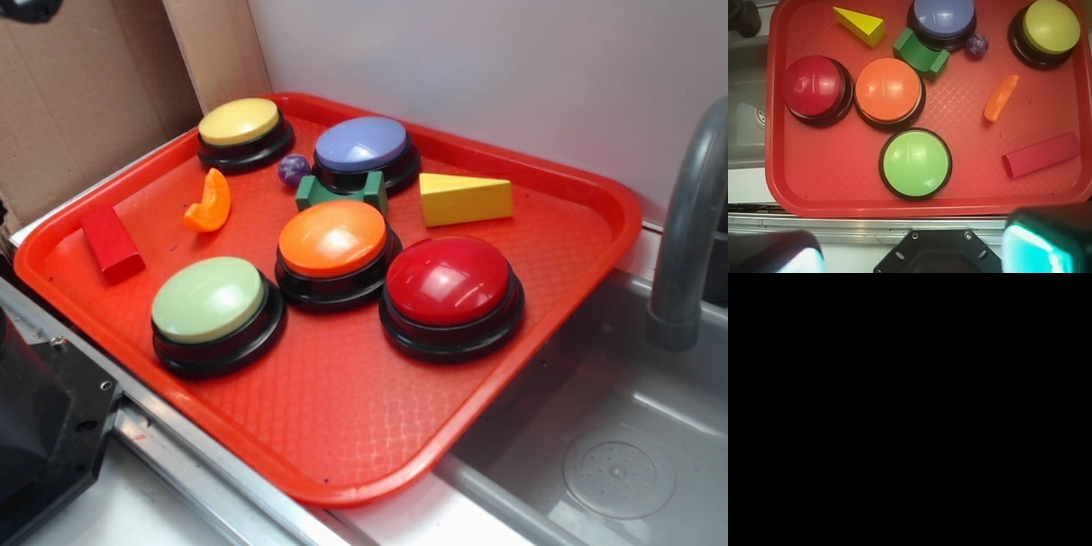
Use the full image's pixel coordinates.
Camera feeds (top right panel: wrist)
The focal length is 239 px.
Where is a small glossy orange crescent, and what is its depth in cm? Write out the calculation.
Pixel: (1000, 97)
Edge pixels: (986, 120), (1012, 75)
Apparent size = sqrt((1012 - 986)^2 + (120 - 75)^2) = 52 px
True size ≈ 6.1 cm
Distance = focal length * true size / apparent size = 239 * 6.1 / 52 = 28.0 cm
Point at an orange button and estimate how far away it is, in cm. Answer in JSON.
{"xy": [888, 90], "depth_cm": 26.4}
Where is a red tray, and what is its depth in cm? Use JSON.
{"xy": [842, 194], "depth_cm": 29.1}
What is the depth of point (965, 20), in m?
0.272
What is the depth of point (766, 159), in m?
0.277
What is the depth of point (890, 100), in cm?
26.5
